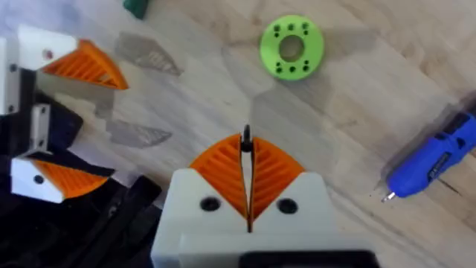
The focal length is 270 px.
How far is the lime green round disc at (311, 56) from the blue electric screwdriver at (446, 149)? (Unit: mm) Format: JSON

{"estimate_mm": 243}

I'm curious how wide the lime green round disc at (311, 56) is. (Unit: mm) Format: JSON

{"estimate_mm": 88}

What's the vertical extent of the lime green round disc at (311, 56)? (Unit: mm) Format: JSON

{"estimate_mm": 22}

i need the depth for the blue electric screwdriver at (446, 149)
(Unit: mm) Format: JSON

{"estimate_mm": 401}

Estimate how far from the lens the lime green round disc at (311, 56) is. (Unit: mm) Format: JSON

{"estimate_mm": 389}

